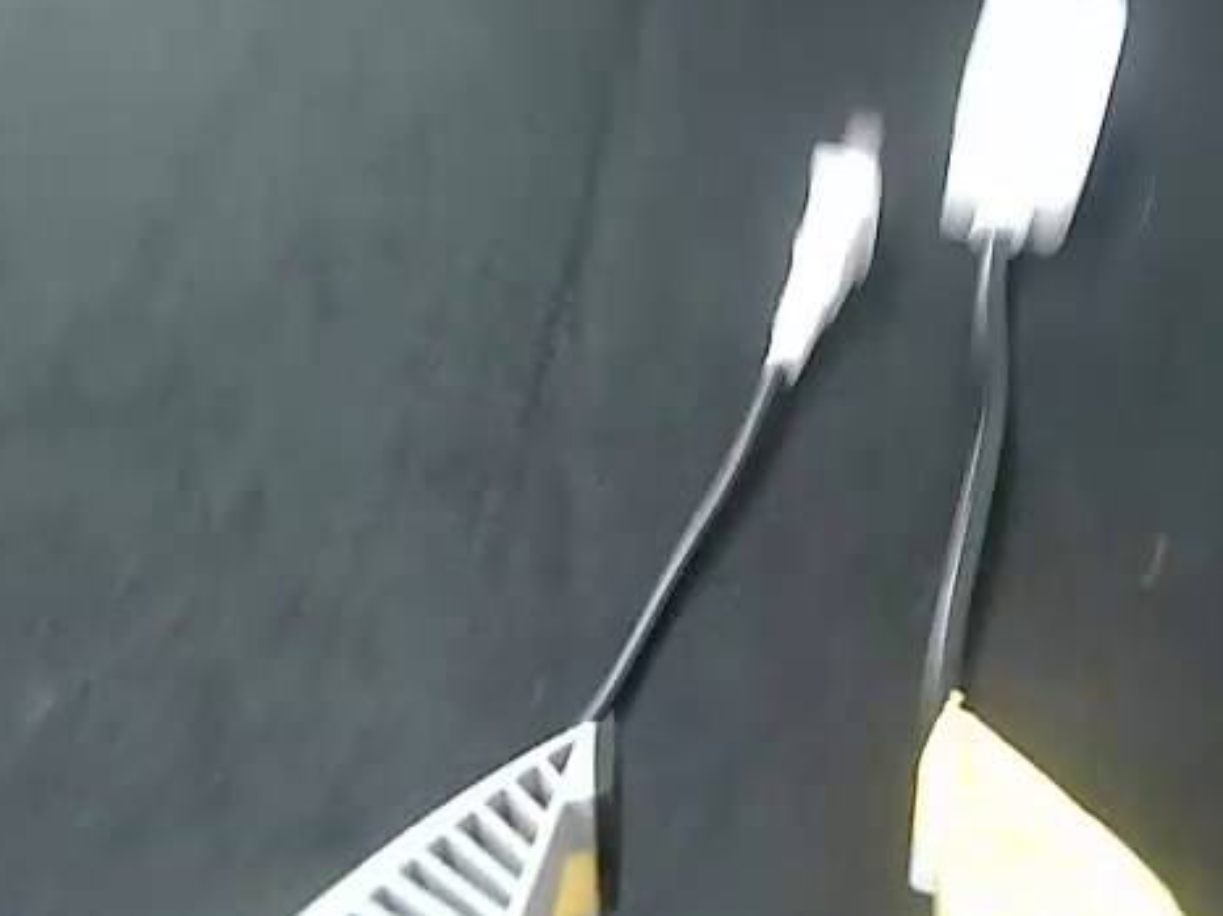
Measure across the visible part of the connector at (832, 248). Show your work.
Real size ≈ 1.7 cm
Endpoints: (793, 239), (869, 257)
Size in pixels = sqrt((869 - 793)^2 + (257 - 239)^2) = 78 px
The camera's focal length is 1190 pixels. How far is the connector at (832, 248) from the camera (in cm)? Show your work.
Distance from the camera = focal length * real size / size in pixels = 1190 * 1.7 / 78 = 25.9 cm
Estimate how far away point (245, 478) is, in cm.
24.1
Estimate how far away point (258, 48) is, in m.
0.316
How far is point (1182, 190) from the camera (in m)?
0.271
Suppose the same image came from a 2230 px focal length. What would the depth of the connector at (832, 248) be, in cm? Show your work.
Distance from the camera = focal length * real size / size in pixels = 2230 * 1.7 / 78 = 48.6 cm
